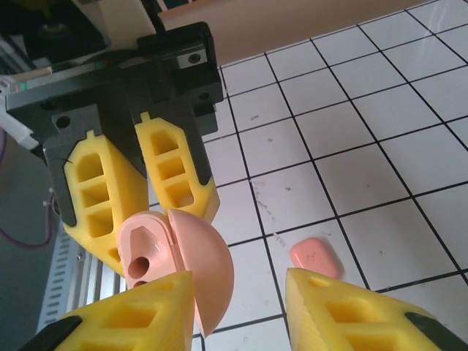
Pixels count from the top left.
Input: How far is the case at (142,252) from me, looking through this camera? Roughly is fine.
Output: roughly 11 cm
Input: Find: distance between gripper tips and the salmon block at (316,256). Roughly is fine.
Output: roughly 27 cm
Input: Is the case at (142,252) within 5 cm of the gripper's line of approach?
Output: yes
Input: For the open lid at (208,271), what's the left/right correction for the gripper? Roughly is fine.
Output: 1 cm to the left
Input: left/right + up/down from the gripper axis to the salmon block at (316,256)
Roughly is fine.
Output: 9 cm to the right and 16 cm down
